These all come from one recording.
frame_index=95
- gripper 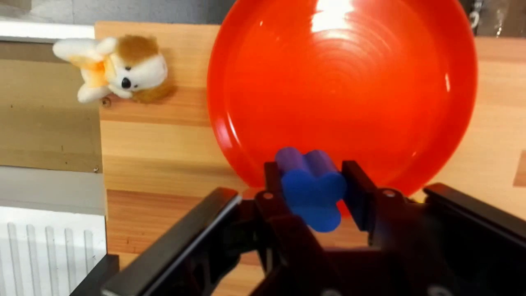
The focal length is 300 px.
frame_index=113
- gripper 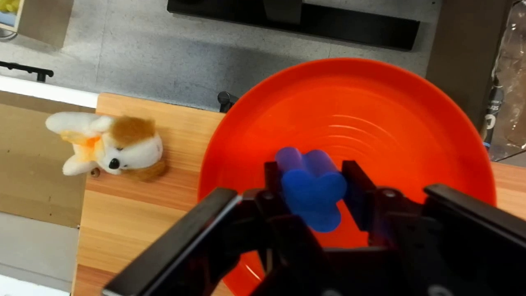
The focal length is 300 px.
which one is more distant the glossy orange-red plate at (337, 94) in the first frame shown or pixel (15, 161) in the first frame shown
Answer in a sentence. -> Of the glossy orange-red plate at (337, 94) in the first frame shown and pixel (15, 161) in the first frame shown, the one sitting further away is pixel (15, 161) in the first frame shown.
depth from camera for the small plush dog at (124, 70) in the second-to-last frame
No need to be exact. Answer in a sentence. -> Relative to the camera, the small plush dog at (124, 70) in the second-to-last frame sits at a depth of 20 cm.
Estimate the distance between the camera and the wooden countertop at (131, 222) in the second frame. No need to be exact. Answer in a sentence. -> From the lens, the wooden countertop at (131, 222) in the second frame is about 22 cm away.
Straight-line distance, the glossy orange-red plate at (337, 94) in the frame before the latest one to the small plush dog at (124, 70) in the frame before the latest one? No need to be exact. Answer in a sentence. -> distance from the glossy orange-red plate at (337, 94) in the frame before the latest one to the small plush dog at (124, 70) in the frame before the latest one is roughly 15 cm
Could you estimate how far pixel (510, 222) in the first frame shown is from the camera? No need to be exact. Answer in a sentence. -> Seen from the camera, pixel (510, 222) in the first frame shown lies at a depth of 11 cm.
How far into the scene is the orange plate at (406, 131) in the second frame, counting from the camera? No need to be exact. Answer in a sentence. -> Judging by eye, the orange plate at (406, 131) in the second frame is 19 cm from the camera.
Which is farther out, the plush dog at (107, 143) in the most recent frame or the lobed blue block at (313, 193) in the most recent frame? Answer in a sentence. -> Depth comparison of the plush dog at (107, 143) in the most recent frame and the lobed blue block at (313, 193) in the most recent frame: the farther is the plush dog.
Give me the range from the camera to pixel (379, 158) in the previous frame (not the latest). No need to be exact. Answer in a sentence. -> Pixel (379, 158) in the previous frame (not the latest) lies at roughly 22 cm from the camera.
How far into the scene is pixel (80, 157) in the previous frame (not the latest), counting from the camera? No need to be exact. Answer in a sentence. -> In camera coordinates, pixel (80, 157) in the previous frame (not the latest) has a depth of 35 cm.
